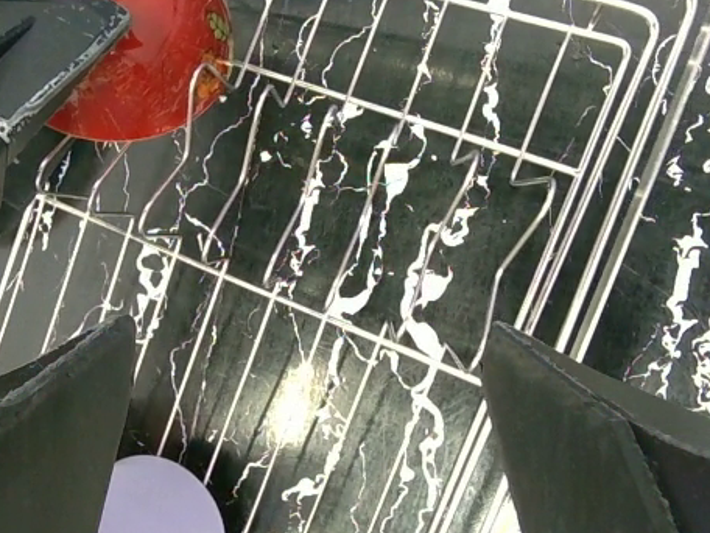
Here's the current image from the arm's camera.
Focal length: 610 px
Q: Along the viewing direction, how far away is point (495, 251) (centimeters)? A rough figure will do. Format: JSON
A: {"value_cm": 32}
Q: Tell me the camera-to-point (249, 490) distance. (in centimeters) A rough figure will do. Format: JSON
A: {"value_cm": 34}
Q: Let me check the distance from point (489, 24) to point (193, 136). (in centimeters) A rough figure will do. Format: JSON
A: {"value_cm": 18}
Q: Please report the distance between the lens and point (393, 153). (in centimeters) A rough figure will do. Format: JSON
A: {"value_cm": 34}
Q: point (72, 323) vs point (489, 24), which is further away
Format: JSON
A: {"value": "point (72, 323)"}
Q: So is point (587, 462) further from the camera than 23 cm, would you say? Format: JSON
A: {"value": false}
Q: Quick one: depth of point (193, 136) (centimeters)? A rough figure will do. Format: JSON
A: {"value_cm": 37}
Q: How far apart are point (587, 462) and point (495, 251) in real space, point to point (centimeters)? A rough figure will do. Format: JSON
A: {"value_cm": 23}
